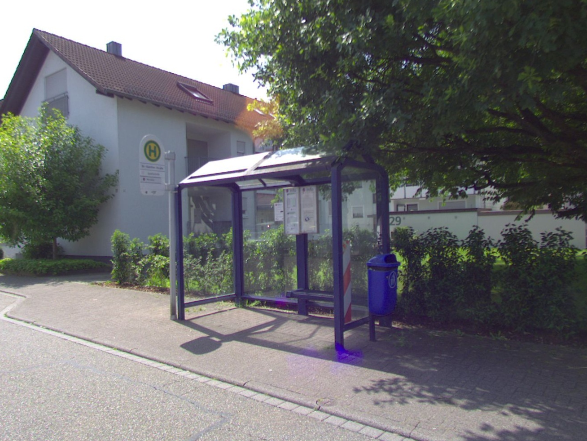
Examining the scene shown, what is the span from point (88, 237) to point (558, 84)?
16819mm

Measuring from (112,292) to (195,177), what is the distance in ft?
16.3

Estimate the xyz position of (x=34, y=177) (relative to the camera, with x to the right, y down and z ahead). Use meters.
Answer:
(-8.96, -1.45, 14.71)

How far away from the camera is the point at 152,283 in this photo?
11.0 meters

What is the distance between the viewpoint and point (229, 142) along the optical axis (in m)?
21.7

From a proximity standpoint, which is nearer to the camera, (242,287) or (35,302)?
(242,287)

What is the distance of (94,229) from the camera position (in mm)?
17148

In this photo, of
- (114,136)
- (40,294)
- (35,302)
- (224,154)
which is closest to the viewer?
(35,302)

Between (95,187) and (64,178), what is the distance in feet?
4.79

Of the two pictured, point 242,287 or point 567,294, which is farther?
point 242,287

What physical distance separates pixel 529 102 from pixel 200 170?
15.7 feet

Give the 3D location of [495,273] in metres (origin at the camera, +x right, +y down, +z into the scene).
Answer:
(2.64, 0.68, 6.19)

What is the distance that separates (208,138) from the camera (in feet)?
73.5

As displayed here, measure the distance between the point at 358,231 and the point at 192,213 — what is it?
15335 millimetres

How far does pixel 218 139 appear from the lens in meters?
22.0

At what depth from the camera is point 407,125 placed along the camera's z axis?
16.2ft

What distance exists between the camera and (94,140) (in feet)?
56.0

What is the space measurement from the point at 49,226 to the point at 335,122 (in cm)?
1231

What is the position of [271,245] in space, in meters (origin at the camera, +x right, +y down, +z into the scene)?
(-0.42, 0.45, 8.30)

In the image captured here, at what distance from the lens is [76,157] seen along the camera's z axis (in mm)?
15709

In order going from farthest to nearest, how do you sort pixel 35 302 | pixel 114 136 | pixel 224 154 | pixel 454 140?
pixel 224 154
pixel 114 136
pixel 454 140
pixel 35 302

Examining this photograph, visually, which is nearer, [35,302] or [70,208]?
[35,302]

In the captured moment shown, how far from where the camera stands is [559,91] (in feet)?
14.7
